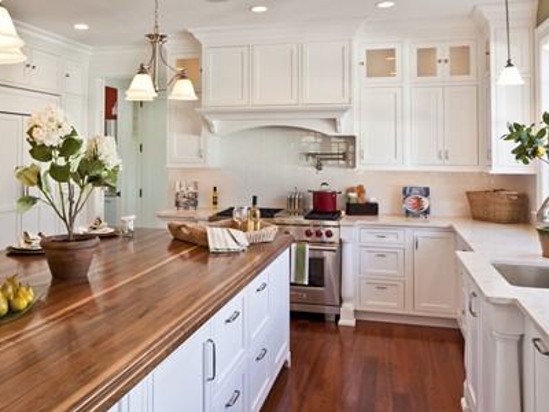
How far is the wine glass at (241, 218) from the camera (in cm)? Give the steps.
Endpoints: (240, 206), (240, 230)
Actual span ≈ 15.1 cm
Span in the image = 230 − 206 = 24 px
Focal length ≈ 530 px
Depth = focal length × actual span ÷ span in the image = 530 × 15.1 ÷ 24 = 333.5 cm
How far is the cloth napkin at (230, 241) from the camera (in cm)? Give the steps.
Endpoints: (206, 239), (248, 239)
Actual span ≈ 21.8 cm
Span in the image = 248 − 206 = 42 px
Depth = focal length × actual span ÷ span in the image = 530 × 21.8 ÷ 42 = 275.1 cm
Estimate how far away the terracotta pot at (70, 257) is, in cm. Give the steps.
Endpoints: (40, 243), (99, 243)
Actual span ≈ 22.9 cm
Span in the image = 99 − 40 = 59 px
Depth = focal length × actual span ÷ span in the image = 530 × 22.9 ÷ 59 = 205.7 cm
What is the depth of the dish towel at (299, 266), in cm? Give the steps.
Endpoints: (299, 241), (299, 285)
Actual span ≈ 36.5 cm
Span in the image = 285 − 241 = 44 px
Depth = focal length × actual span ÷ span in the image = 530 × 36.5 ÷ 44 = 439.7 cm
